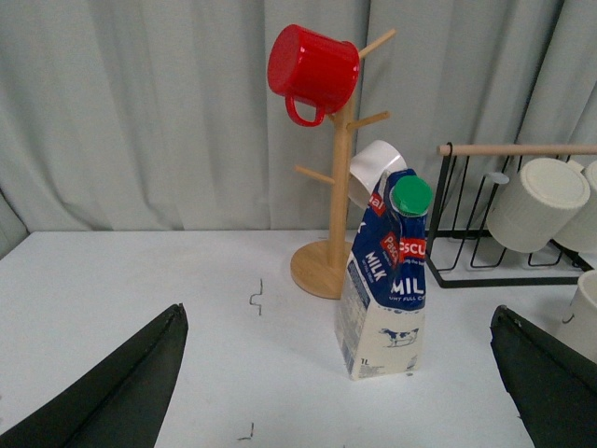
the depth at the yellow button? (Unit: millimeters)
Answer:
not found
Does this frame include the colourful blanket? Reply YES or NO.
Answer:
NO
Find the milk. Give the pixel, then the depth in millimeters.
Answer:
column 386, row 281, 314 mm
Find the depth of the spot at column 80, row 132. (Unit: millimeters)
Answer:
approx. 496 mm
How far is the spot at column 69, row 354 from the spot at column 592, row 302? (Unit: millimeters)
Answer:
approx. 533 mm
